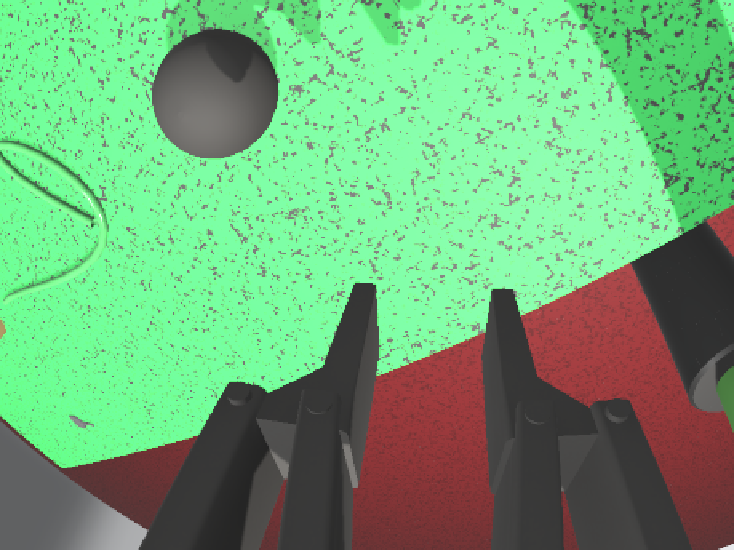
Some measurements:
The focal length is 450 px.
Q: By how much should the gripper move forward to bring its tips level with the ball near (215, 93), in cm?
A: It's 6.9 centimeters.
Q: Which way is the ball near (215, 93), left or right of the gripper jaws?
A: Easy: left.
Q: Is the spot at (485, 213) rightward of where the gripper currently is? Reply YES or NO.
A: YES
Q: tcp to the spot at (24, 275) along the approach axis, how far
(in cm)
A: About 13.1 centimeters along the axis.
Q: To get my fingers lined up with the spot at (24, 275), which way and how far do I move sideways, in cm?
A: Just about 37.6 centimeters to the left.
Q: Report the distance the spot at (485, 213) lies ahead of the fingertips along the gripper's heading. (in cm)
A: Still 11.8 centimeters.
